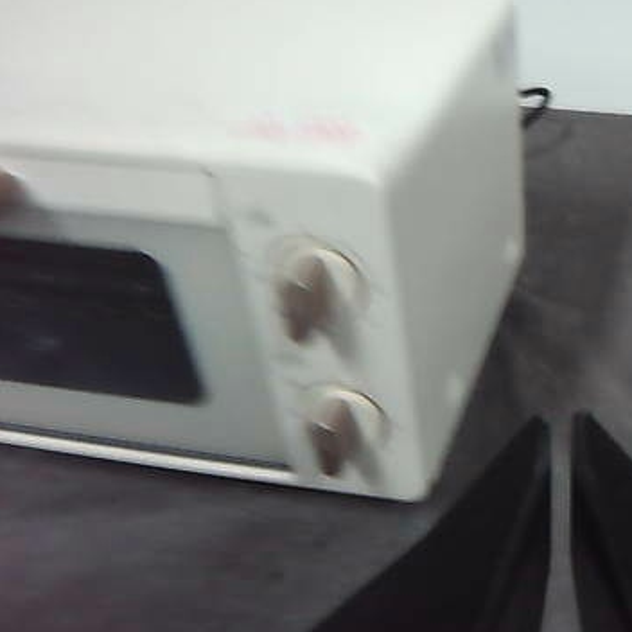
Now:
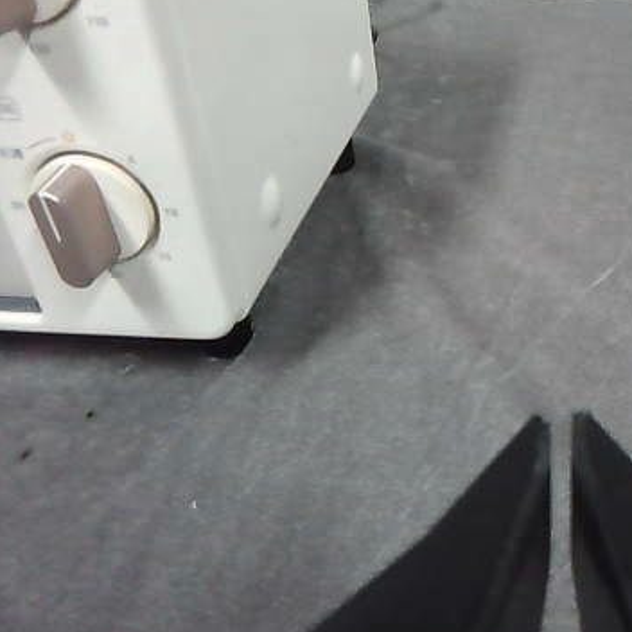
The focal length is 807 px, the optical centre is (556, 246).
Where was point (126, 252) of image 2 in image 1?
[362, 447]
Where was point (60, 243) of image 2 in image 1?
[325, 451]
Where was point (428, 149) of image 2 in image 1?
[559, 299]
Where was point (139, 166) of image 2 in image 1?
[380, 400]
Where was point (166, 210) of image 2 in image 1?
[393, 424]
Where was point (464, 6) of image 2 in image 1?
[589, 133]
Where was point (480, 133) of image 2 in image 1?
[602, 282]
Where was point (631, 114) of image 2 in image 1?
out of view
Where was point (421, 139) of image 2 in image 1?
[554, 287]
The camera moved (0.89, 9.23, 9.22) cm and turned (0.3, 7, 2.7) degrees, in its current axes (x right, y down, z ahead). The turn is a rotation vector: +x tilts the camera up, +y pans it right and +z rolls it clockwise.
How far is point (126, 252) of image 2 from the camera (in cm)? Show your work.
Match in image 1: (362, 447)
Lens distortion: small
Corrected for the turn = (362, 447) rotated by (-0.3, -7, -2.7) degrees = (264, 471)
Shift in y = 471 - 252 = 219 px
Pixels from centre = 471 - 246 = 225 px
Depth = (focal length × move down - pixels from centre × move ahead) / shift = (807 × 9.23 - 225 × 9.22) / 219 = (7448.61 - 2074.5) / 219 = 5374.11 / 219 = 24.5 cm
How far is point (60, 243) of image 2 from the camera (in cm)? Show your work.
Match in image 1: (325, 451)
Lens distortion: small
Corrected for the turn = (325, 451) rotated by (-0.3, -7, -2.7) degrees = (224, 478)
Shift in y = 478 - 243 = 235 px
Pixels from centre = 478 - 246 = 232 px
Depth = (focal length × move down - pixels from centre × move ahead) / shift = (807 × 9.23 - 232 × 9.22) / 235 = (7448.61 - 2139.04) / 235 = 5309.57 / 235 = 22.6 cm
